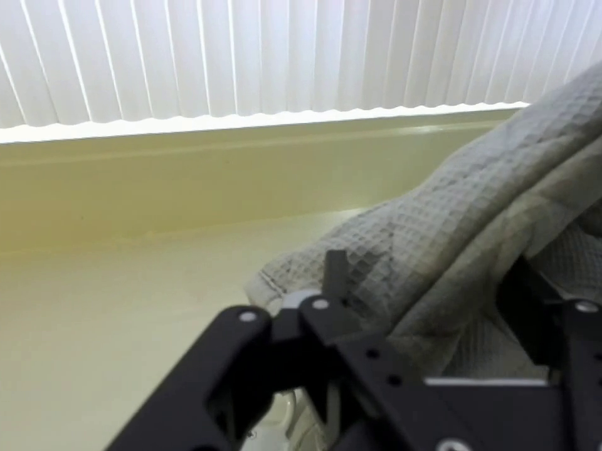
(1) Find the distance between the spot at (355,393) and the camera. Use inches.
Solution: Roughly 3.4 in.
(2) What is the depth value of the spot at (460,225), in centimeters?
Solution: Roughly 13.8 cm.
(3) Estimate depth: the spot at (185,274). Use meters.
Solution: Roughly 0.366 m.
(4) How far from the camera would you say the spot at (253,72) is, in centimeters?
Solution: Roughly 36.0 cm.
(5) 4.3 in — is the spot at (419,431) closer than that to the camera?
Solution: Yes.
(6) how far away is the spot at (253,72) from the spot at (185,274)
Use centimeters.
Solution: Roughly 16.5 cm.
